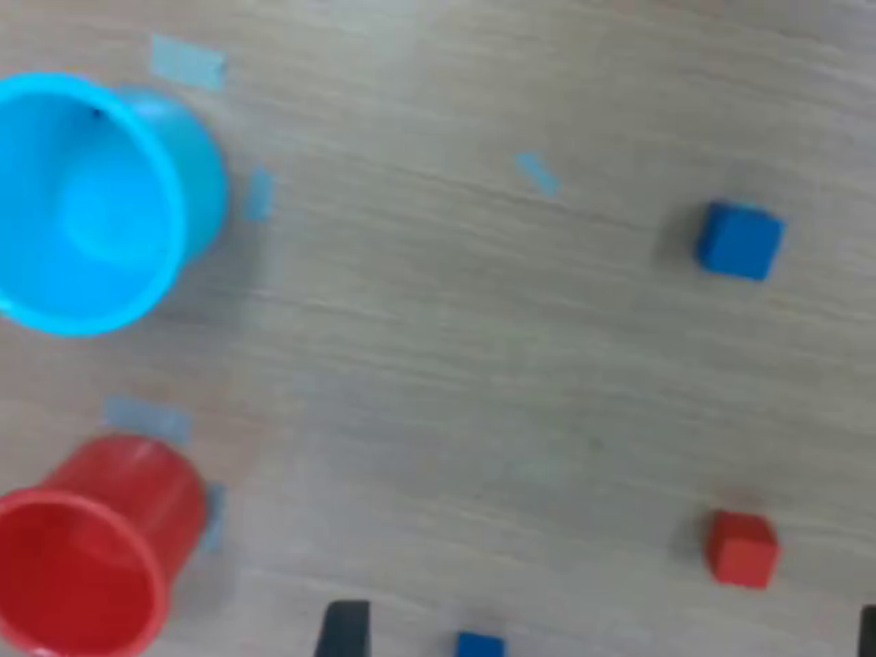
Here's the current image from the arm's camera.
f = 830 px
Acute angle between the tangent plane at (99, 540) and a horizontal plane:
6°
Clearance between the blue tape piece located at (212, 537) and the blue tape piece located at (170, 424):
2.4cm
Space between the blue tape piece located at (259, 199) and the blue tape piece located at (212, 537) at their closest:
14.3cm
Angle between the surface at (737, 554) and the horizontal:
2°
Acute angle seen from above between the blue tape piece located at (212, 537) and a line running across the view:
78°
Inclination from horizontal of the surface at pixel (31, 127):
83°
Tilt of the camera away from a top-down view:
20°
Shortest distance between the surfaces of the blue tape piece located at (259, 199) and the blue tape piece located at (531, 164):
11.1cm
